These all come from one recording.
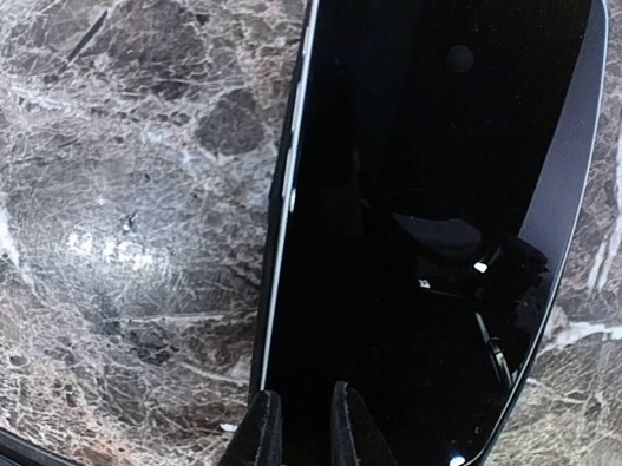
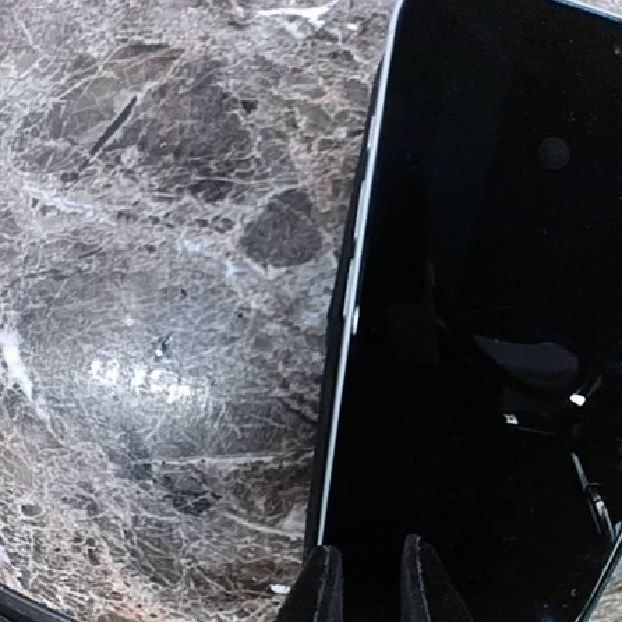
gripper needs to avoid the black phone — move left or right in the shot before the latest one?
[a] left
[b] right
[a]
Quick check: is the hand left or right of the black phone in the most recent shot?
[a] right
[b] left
[b]
